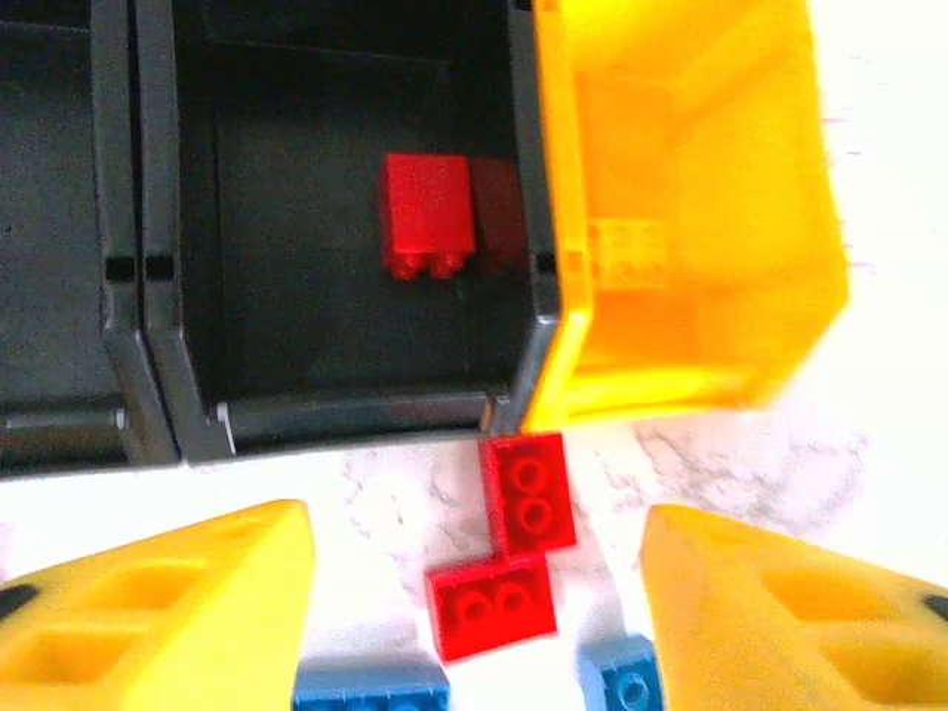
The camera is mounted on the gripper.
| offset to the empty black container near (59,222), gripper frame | left 159 mm, up 9 mm and forward 142 mm |
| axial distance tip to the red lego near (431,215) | 150 mm |
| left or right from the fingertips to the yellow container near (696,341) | right |
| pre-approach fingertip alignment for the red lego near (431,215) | left 19 mm and up 9 mm |
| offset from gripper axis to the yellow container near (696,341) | right 107 mm and down 64 mm |
